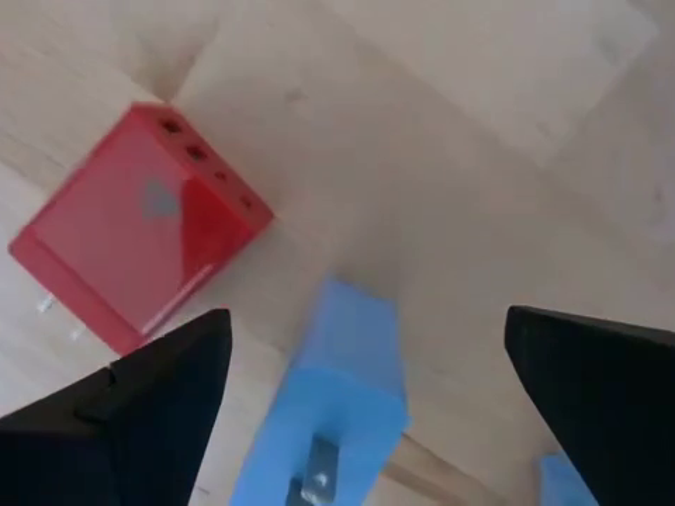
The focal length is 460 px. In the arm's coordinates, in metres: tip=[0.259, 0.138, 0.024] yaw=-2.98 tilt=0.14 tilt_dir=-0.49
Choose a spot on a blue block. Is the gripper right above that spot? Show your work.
Blue block: pixel (341, 402)
Where the gripper would land: (379, 278)
Gap right in the picture ≈ -0.007 m
Gap up in the picture ≈ -0.009 m
Picture right, in the arm's axes = (cos(yaw), sin(yaw)) = (cos(-2.98), sin(-2.98)) = (-0.987, -0.161)
Picture up, in the arm's axes = (-sin(yaw), cos(yaw)) = (0.161, -0.987)
Move = gap right × picture right + gap up × picture up = -0.007 × (-0.987, -0.161) + (-0.009) × (0.161, -0.987) = (0.005, 0.010) m
New position = tip + move = (0.259, 0.138) + (0.005, 0.010) = (0.264, 0.148) m
Distance to move = √(0.005² + 0.010²) = 0.011 m
Lined up (within 0.02 m)? 0.011 < 0.02, so yes
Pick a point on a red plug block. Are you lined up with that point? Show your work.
Red plug block: pixel (153, 212)
Where the gripper would land: (379, 278)
Gap right in the picture ≈ -0.058 m
Gap up in the picture ≈ 0.026 m
Picture right, in the arm's axes = (cos(yaw), sin(yaw)) = (cos(-2.98), sin(-2.98)) = (-0.987, -0.161)
Picture up, in the arm's axes = (-sin(yaw), cos(yaw)) = (0.161, -0.987)
Move = gap right × picture right + gap up × picture up = -0.058 × (-0.987, -0.161) + 0.026 × (0.161, -0.987) = (0.061, -0.016) m
New position = tip + move = (0.259, 0.138) + (0.061, -0.016) = (0.320, 0.122) m
Distance to move = √(0.061² + (-0.016)²) = 0.063 m
Lined up (within 0.02 m)? 0.063 ≥ 0.02, so no
